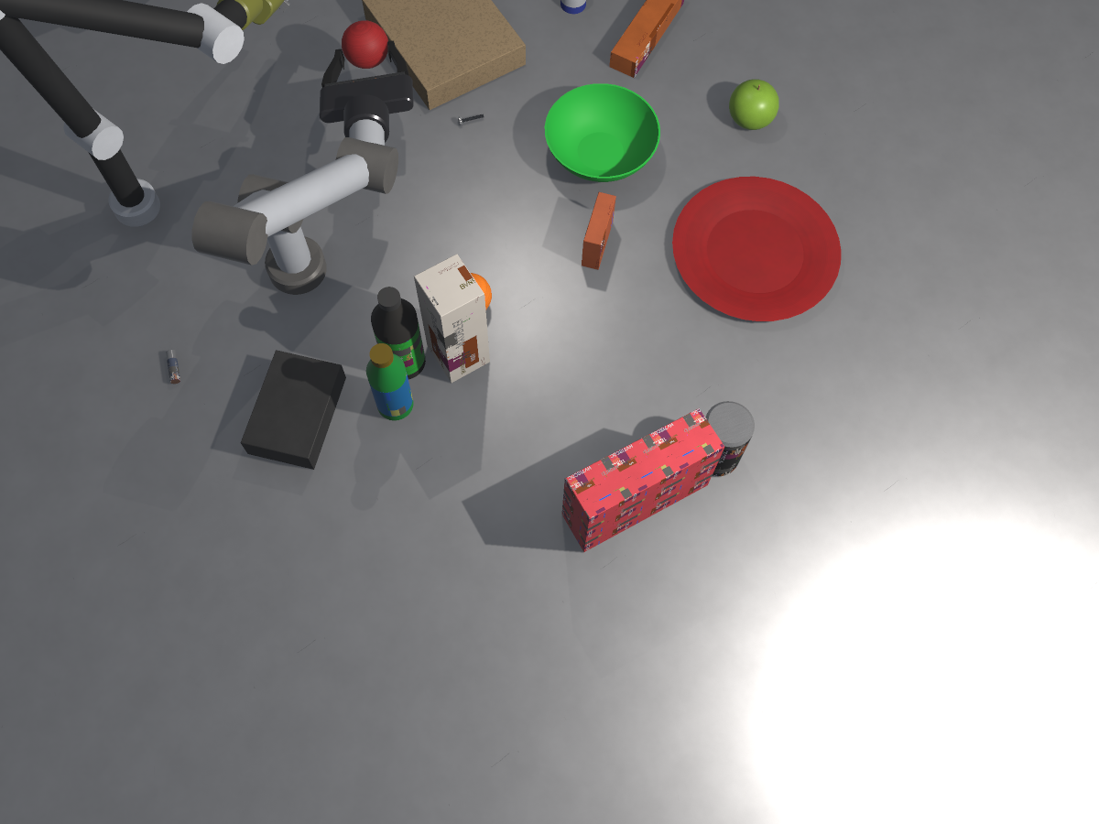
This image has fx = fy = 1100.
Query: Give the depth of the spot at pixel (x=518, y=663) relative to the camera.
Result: 1.44 metres
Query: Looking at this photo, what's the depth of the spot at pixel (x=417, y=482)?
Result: 1.54 metres
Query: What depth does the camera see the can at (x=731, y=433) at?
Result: 1.44 metres
